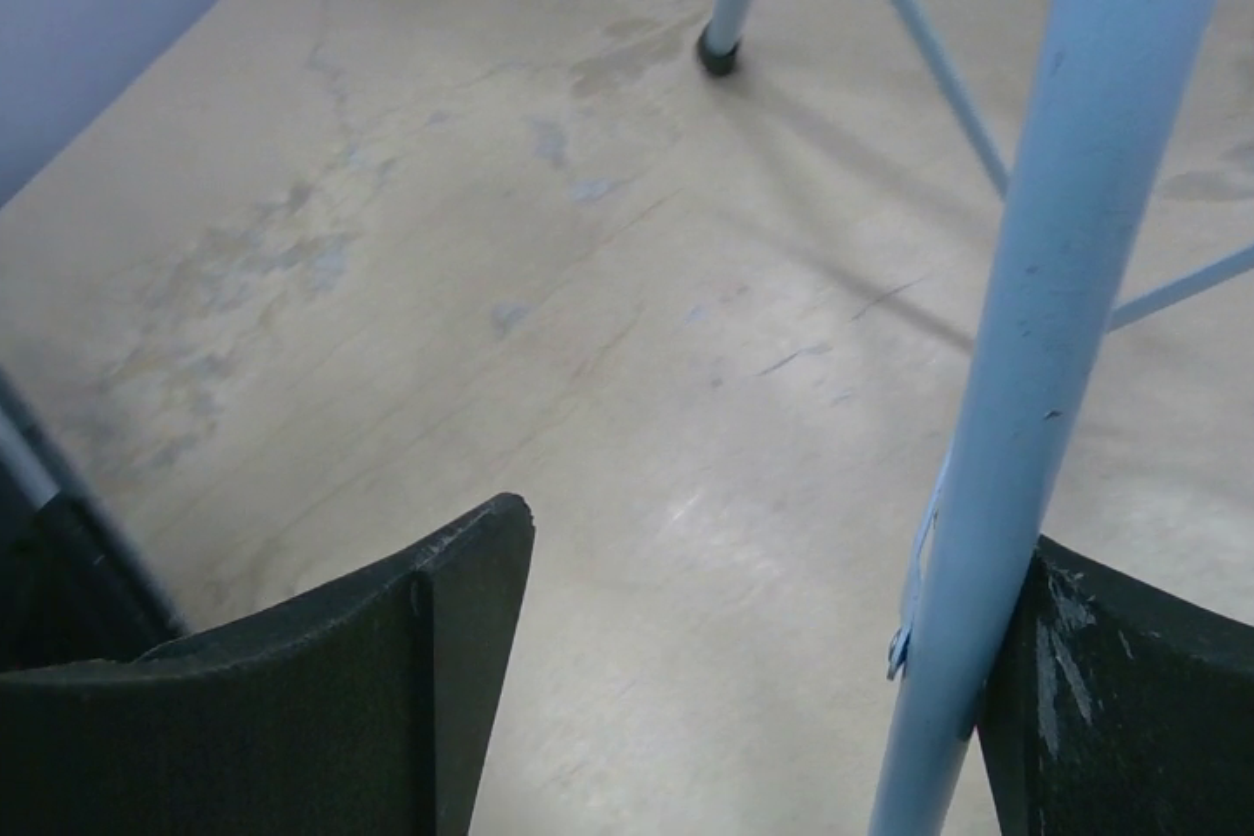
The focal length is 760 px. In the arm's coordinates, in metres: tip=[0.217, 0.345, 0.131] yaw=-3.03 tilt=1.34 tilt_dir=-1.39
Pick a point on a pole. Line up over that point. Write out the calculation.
Pole: at (1119, 51)
Where the gripper would land: (826, 618)
Gap right in the picture ≈ 0.061 m
Gap up in the picture ≈ 0.013 m
Picture right, in the arm's axes = (cos(yaw), sin(yaw)) = (cos(-3.03), sin(-3.03)) = (-0.994, -0.111)
Picture up, in the arm's axes = (-sin(yaw), cos(yaw)) = (0.111, -0.994)
Move = gap right · picture right + gap up · picture up = 0.061 · (-0.994, -0.111) + 0.013 · (0.111, -0.994) = (-0.059, -0.020) m
New position = tip + move = (0.217, 0.345) + (-0.059, -0.020) = (0.158, 0.325) m
Distance to move = √((-0.059)² + (-0.020)²) = 0.062 m
Lined up already (within 0.02 m)? 0.062 ≥ 0.02, so no
